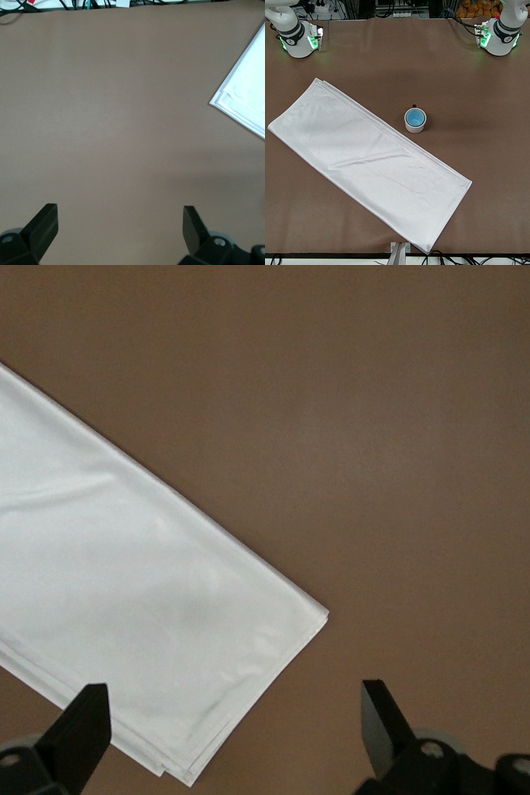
line length point 453,412 to the cloth at 233,698:
46.5 cm.
line length point 303,404 to point 456,687:
42.4 cm.
line length point 27,576 to point 205,602:
23.1 cm.
line length point 488,538 to point 147,621:
45.4 cm.
